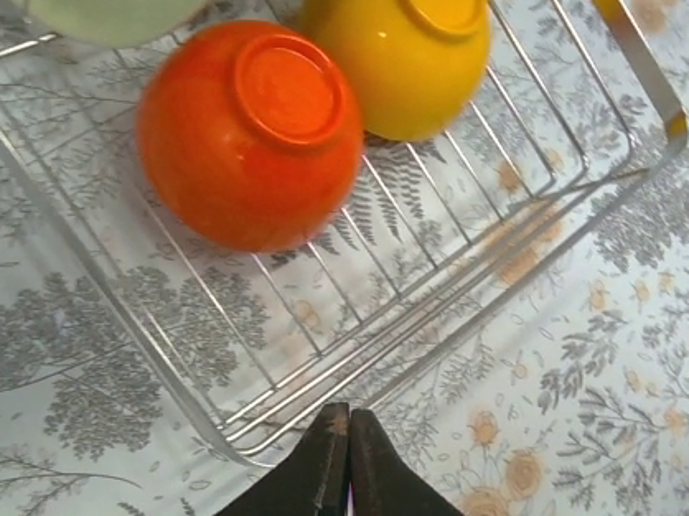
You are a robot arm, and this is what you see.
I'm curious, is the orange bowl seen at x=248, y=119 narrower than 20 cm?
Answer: yes
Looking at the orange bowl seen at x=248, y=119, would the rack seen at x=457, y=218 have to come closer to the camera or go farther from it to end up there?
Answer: closer
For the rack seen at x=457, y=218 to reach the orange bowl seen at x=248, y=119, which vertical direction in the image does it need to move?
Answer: up
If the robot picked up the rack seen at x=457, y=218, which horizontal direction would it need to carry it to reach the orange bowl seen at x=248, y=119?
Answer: left
